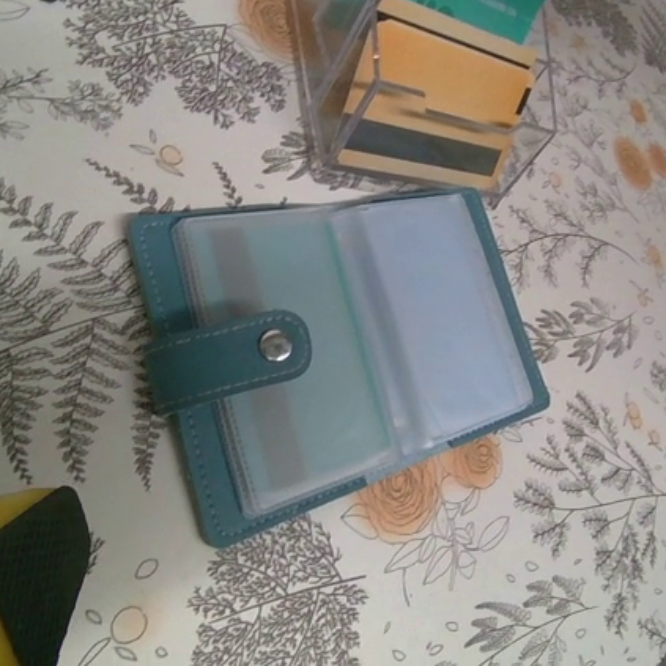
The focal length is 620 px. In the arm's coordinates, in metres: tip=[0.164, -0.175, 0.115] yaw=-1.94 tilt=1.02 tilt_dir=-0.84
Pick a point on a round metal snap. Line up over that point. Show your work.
Round metal snap: at (276, 347)
Where the gripper would land: (164, 534)
Gap right in the picture ~ 0.019 m
Gap up in the picture ~ 0.051 m
Picture right, in the arm's axes = (cos(yaw), sin(yaw)) = (cos(-1.94), sin(-1.94)) = (-0.361, -0.933)
Picture up, in the arm's axes = (-sin(yaw), cos(yaw)) = (0.933, -0.361)
Move = gap right * picture right + gap up * picture up = 0.019 * (-0.361, -0.933) + 0.051 * (0.933, -0.361) = (0.041, -0.036) m
Target = tip + move = (0.164, -0.175) + (0.041, -0.036) = (0.205, -0.211) m
Distance to move = sqrt(0.041**2 + (-0.036)**2) = 0.055 m
Lined up before the move (within 0.02 m)? 0.055 >= 0.02, so no
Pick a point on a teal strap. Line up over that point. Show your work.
Teal strap: at (202, 366)
Where the gripper would land: (164, 534)
Gap right in the picture ~ 0.000 m
Gap up in the picture ~ 0.044 m
Picture right, in the arm's axes = (cos(yaw), sin(yaw)) = (cos(-1.94), sin(-1.94)) = (-0.361, -0.933)
Picture up, in the arm's axes = (-sin(yaw), cos(yaw)) = (0.933, -0.361)
Move = gap right * picture right + gap up * picture up = 0.000 * (-0.361, -0.933) + 0.044 * (0.933, -0.361) = (0.041, -0.016) m
Target = tip + move = (0.164, -0.175) + (0.041, -0.016) = (0.205, -0.191) m
Distance to move = sqrt(0.041**2 + (-0.016)**2) = 0.044 m
Lined up before the move (within 0.02 m)? 0.044 >= 0.02, so no
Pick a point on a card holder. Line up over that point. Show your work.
Card holder: at (405, 359)
Where the gripper would land: (164, 534)
Gap right in the picture ~ 0.078 m
Gap up in the picture ~ 0.060 m
Picture right, in the arm's axes = (cos(yaw), sin(yaw)) = (cos(-1.94), sin(-1.94)) = (-0.361, -0.933)
Picture up, in the arm's axes = (-sin(yaw), cos(yaw)) = (0.933, -0.361)
Move = gap right * picture right + gap up * picture up = 0.078 * (-0.361, -0.933) + 0.060 * (0.933, -0.361) = (0.028, -0.094) m
Target = tip + move = (0.164, -0.175) + (0.028, -0.094) = (0.192, -0.269) m
Distance to move = sqrt(0.028**2 + (-0.094)**2) = 0.098 m
Lined up before the move (within 0.02 m)? 0.098 >= 0.02, so no
